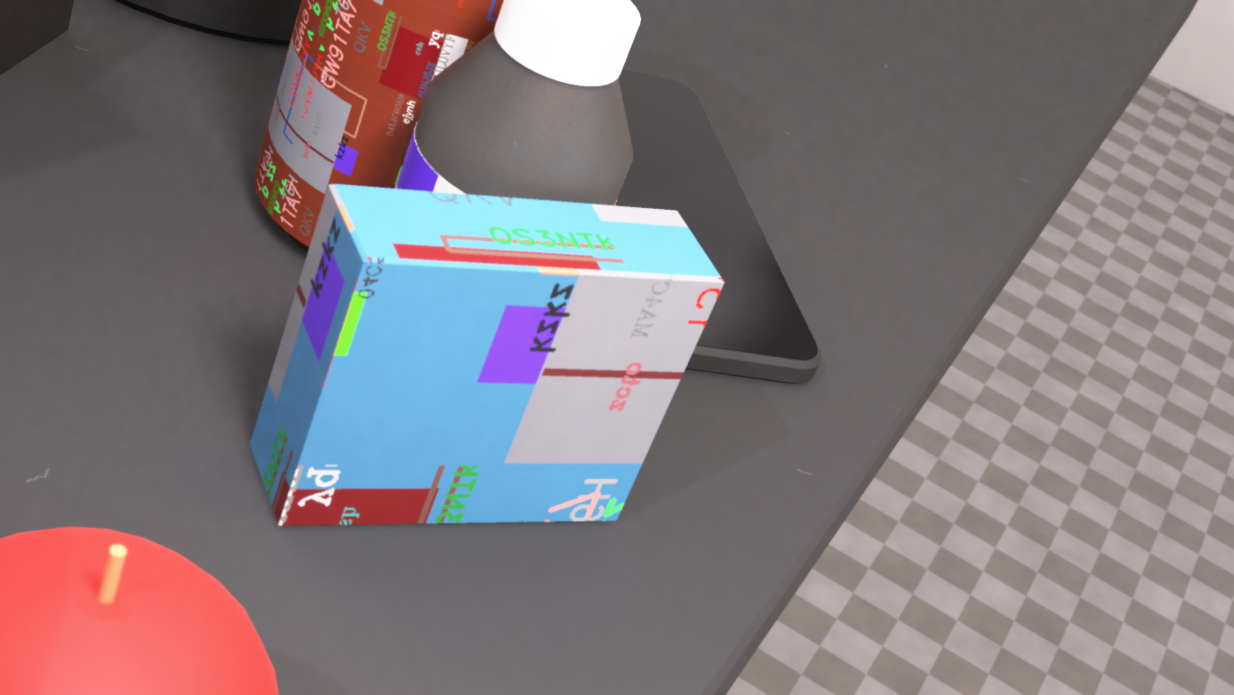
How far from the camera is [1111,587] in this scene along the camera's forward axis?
2.06 metres

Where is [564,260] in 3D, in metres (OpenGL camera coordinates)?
(-0.011, 0.018, -0.399)

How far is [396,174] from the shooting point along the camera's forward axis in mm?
476

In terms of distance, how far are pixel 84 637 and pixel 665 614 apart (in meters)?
0.17

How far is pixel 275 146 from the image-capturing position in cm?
49.3

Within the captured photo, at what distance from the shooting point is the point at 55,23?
1.767 ft

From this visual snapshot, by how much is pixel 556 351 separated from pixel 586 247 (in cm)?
2.3

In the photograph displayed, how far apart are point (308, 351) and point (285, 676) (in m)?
0.07

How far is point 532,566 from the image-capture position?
1.418 ft

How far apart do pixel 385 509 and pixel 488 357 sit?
45 millimetres

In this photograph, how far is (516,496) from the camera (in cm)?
43.6

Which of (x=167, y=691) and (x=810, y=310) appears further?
(x=810, y=310)

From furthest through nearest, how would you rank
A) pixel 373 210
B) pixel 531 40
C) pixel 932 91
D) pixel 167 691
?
pixel 932 91 → pixel 531 40 → pixel 373 210 → pixel 167 691

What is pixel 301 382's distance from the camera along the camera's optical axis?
40.4 centimetres

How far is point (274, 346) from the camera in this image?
464 millimetres

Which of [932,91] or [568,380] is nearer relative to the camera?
[568,380]

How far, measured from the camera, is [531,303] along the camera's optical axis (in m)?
0.40

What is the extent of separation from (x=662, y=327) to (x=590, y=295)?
2.2 cm

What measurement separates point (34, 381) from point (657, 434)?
6.09 inches

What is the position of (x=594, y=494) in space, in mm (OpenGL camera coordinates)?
(-5, -34, -445)

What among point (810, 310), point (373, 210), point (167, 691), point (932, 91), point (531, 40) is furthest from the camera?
point (932, 91)

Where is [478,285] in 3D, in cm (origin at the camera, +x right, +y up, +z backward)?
(-2.8, 1.3, -39.0)

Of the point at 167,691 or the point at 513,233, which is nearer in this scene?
the point at 167,691
